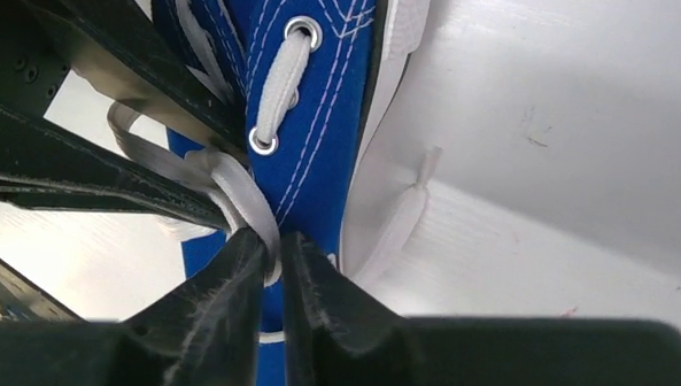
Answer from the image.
Which is nearest the camera out of the spot at (x=378, y=9) and the spot at (x=351, y=197)?
(A) the spot at (x=378, y=9)
(B) the spot at (x=351, y=197)
-> (A)
Give me the range from the camera to the spot at (x=519, y=136).
(A) 7 cm
(B) 15 cm
-> (B)
For this image, determine the depth of the spot at (x=426, y=193).
(A) 9 cm
(B) 18 cm
(C) 5 cm
(D) 33 cm
-> (B)
please estimate depth for the spot at (x=32, y=146)
(A) 30 cm
(B) 18 cm
(C) 7 cm
(D) 11 cm
-> (D)
The spot at (x=253, y=194) is how far from the camera?
(A) 9 cm
(B) 14 cm
-> (B)
The spot at (x=392, y=295) — depth?
(A) 21 cm
(B) 37 cm
-> (A)
I need the actual distance from the spot at (x=426, y=193) to the spot at (x=392, y=295), not the on-screen one.
(A) 5 cm
(B) 11 cm
-> (A)
What is the distance between the spot at (x=519, y=136) and the spot at (x=32, y=146), measured point to point?
(A) 27 cm
(B) 3 cm
(C) 13 cm
(D) 6 cm
-> (C)
